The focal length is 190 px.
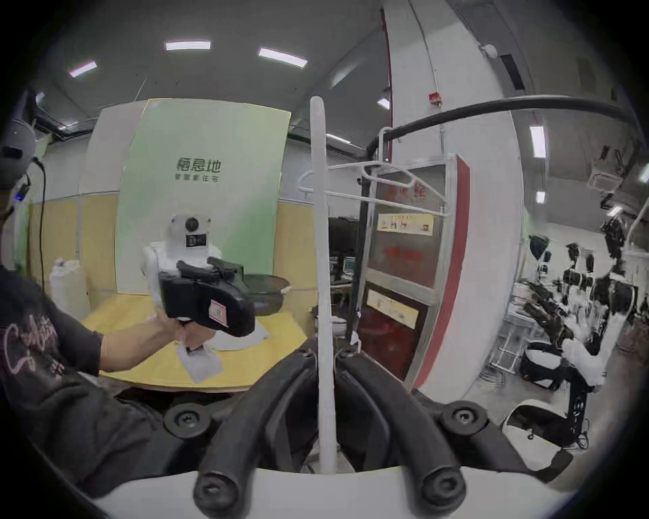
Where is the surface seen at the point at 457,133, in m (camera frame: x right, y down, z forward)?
(0.891, -0.844, 0.899)

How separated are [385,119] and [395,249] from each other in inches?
221.76

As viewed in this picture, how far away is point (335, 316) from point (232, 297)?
1495 millimetres

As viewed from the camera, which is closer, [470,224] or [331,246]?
[470,224]

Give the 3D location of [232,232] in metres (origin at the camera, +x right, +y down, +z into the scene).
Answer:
(-0.591, -0.171, 1.132)

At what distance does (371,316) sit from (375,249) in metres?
0.498

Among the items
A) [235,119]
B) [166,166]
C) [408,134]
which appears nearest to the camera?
[166,166]

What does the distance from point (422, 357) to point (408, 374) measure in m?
0.177

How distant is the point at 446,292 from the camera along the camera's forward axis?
2.954ft

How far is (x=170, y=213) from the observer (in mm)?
917

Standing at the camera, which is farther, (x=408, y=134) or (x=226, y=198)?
(x=408, y=134)

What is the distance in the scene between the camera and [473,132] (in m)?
0.799

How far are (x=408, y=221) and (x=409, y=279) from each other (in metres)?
0.355

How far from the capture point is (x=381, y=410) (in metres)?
0.052

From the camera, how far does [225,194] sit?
1.079m

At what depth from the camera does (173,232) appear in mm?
153

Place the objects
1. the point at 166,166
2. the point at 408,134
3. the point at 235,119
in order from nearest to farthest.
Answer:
1. the point at 166,166
2. the point at 235,119
3. the point at 408,134

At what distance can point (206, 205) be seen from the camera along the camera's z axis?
1029 millimetres

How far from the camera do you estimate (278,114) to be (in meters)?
1.142

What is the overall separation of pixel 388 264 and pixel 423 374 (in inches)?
31.49

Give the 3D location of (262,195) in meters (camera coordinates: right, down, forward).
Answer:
(-0.416, -0.428, 1.195)

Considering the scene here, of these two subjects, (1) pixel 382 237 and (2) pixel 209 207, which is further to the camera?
(1) pixel 382 237

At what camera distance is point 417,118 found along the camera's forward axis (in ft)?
3.833
